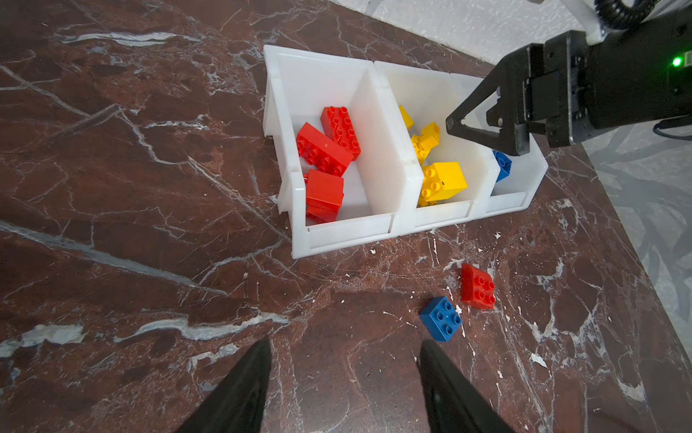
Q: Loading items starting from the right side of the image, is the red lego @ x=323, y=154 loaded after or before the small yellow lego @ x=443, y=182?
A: after
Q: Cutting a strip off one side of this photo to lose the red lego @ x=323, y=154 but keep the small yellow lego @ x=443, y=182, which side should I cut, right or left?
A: left
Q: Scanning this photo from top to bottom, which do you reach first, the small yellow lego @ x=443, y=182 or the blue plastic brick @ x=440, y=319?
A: the small yellow lego
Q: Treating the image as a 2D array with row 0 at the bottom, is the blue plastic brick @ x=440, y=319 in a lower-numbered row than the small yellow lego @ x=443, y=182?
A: yes
